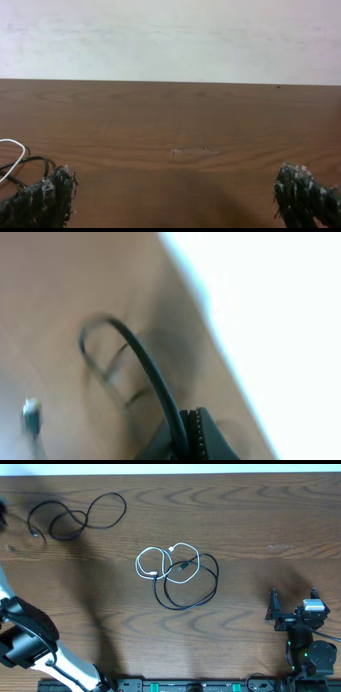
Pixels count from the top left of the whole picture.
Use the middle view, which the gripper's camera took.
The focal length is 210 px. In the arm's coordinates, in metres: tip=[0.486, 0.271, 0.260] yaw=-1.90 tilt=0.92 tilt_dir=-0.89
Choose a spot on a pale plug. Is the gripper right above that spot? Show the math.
Pale plug: pixel (31, 411)
Spot straight below the gripper: (85, 408)
Error right in the picture ≈ -0.065 m
Error up in the picture ≈ -0.005 m
Picture right, in the arm's axes = (cos(yaw), sin(yaw)) = (cos(-1.90), sin(-1.90)) = (-0.323, -0.946)
Picture up, in the arm's axes = (-sin(yaw), cos(yaw)) = (0.946, -0.323)
Move = error right × picture right + error up × picture up = -0.065 × (-0.323, -0.946) + (-0.005) × (0.946, -0.323) = (0.016, 0.063) m
Goal = tip + move = (0.486, 0.271) + (0.016, 0.063) = (0.502, 0.334) m
Length of the move = √(0.016² + 0.063²) = 0.065 m
Lined up (within 0.02 m)? 0.065 ≥ 0.02, so no
